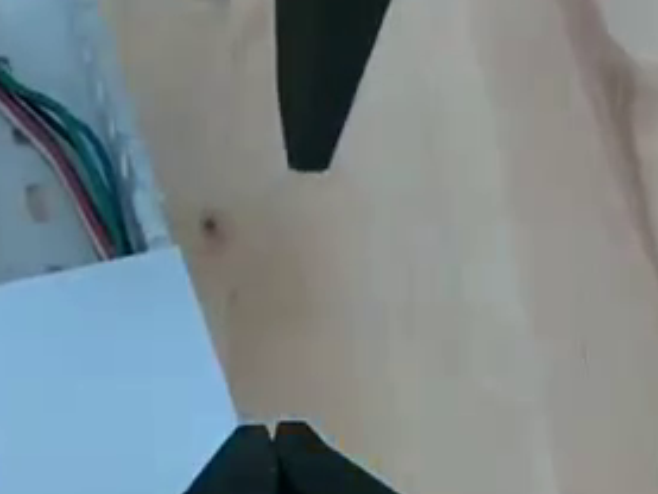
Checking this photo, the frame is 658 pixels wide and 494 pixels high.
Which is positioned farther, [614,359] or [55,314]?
[614,359]

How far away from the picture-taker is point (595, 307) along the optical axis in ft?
0.82

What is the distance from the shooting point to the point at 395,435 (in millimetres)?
212

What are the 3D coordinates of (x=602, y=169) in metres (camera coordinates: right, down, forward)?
(0.090, -0.025, 0.282)

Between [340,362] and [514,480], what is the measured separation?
0.06 m

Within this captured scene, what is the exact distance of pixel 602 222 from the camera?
0.27m

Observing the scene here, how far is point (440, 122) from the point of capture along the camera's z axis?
0.28 m

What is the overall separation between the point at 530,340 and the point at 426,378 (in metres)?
0.04

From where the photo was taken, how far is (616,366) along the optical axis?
0.24 meters

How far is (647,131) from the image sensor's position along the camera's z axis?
0.30 meters

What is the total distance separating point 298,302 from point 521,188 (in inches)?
3.55

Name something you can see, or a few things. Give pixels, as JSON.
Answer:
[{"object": "wires", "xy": [55, 134]}]

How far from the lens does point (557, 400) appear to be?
0.23 m

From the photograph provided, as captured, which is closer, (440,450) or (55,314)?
(55,314)

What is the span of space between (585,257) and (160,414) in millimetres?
163

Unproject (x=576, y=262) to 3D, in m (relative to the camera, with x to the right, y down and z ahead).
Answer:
(0.076, 0.006, 0.259)

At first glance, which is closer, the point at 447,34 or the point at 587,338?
the point at 587,338

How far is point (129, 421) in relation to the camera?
14.5 cm
